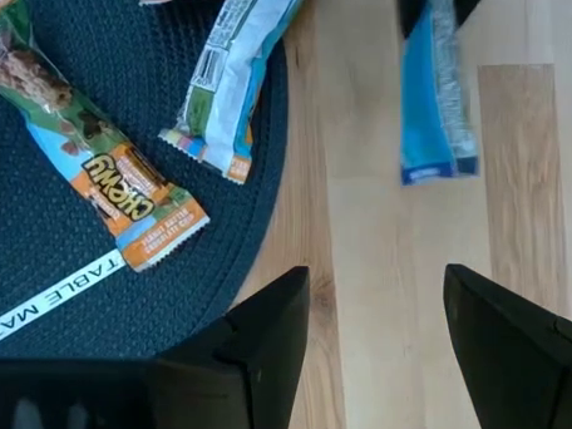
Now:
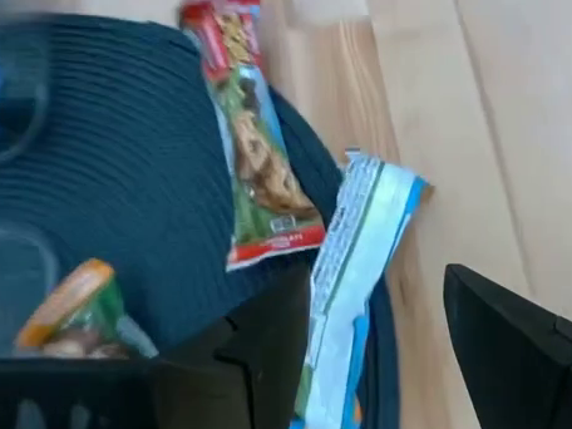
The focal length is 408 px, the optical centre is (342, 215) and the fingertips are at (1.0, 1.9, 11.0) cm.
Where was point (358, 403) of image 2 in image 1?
[250, 128]
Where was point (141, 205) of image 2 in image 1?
out of view
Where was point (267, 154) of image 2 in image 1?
out of view
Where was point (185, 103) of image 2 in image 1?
out of view
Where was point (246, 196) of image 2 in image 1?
out of view
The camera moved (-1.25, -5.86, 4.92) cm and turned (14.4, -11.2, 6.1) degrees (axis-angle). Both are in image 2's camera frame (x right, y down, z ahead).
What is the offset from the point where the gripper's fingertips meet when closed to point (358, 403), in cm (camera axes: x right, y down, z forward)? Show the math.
Same point in image 1: (250, 128)
Lens distortion: small
Corrected for the turn = (250, 128) rotated by (-14.4, 11.2, -6.1) degrees = (330, 238)
Parallax in y = 238 − 403 = -165 px
Pixels from centre = 238 − 215 = 23 px
Depth = (focal length × move down − pixels from centre × move ahead) ÷ parallax = (408 × (-5.86) − 23 × 4.92) ÷ (-165) = (-2390.88 − 113.16) ÷ (-165) = -2504.04 ÷ (-165) = 15.2 cm
Right of the camera = (x − centre x) × depth ÷ focal length = (358 − 342) × 15.2 ÷ 408 = 0.6 cm
Down from the camera = (y − centre y) × depth ÷ focal length = (403 − 215) × 15.2 ÷ 408 = 7.0 cm
From the fingertips = (right, down, depth) − fingertips = (0.6, 7.0, 15.2) − (1.0, 1.9, 11.0) = (-0.4, 5.1, 4.2) cm
Between the fingers? no
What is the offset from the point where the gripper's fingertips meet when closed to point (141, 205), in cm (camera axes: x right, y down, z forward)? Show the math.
Same point in image 1: out of view, so can't triangulate
Depth ≈ 19.1 cm
Right of the camera = (x − centre x) × depth ÷ focal length = (141 − 342) × 19.1 ÷ 408 = -9.4 cm
Down from the camera = (y − centre y) × depth ÷ focal length = (205 − 215) × 19.1 ÷ 408 = -0.5 cm
From the fingertips = (right, down, depth) − fingertips = (-9.4, -0.5, 19.1) − (1.0, 1.9, 11.0) = (-10.4, -2.4, 8.1) cm
Between the fingers? no
